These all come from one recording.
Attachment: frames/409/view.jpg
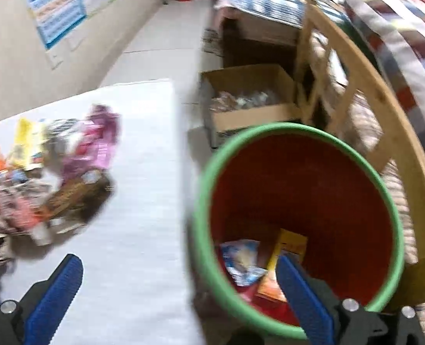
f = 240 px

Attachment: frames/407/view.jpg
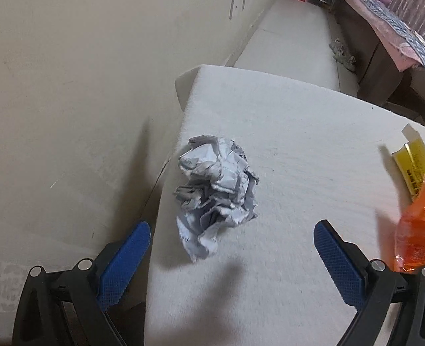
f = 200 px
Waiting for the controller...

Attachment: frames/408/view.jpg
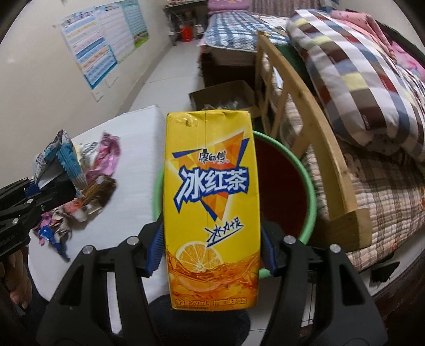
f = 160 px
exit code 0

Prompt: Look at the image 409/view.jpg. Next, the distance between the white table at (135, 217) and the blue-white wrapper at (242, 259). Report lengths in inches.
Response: 9.0

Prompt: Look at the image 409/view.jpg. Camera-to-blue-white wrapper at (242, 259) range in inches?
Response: 15.8

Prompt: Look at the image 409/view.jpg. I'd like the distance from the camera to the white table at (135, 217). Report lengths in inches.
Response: 10.0

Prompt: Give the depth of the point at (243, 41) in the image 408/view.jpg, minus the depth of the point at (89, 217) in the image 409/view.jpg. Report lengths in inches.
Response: 13.0

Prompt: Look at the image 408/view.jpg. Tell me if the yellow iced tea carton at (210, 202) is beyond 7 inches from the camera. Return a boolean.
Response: false

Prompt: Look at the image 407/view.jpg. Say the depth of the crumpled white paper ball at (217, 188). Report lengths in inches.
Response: 4.3

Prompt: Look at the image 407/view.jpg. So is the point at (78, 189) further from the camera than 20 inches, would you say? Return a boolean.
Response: false

